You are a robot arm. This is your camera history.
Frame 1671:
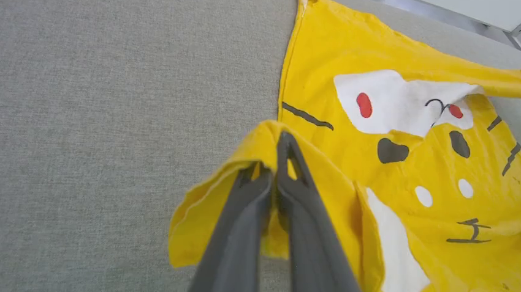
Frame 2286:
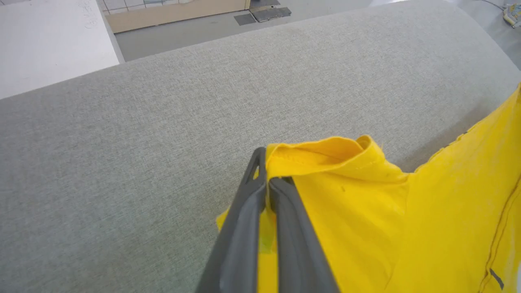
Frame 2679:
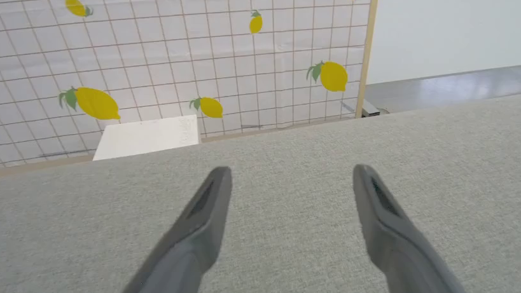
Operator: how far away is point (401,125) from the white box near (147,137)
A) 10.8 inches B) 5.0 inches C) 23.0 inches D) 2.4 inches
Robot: C
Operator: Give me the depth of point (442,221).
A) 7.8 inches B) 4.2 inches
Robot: A
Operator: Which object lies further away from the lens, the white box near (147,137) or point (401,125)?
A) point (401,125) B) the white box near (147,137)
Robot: B
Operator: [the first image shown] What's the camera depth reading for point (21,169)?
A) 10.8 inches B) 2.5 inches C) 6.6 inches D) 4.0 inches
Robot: C
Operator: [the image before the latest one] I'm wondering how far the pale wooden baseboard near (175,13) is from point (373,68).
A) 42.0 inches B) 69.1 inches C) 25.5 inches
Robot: C
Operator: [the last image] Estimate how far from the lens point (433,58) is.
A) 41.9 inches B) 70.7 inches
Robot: A
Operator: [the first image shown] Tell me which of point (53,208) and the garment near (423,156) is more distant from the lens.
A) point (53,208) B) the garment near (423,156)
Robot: B
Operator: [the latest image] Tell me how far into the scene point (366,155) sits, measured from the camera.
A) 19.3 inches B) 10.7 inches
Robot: B
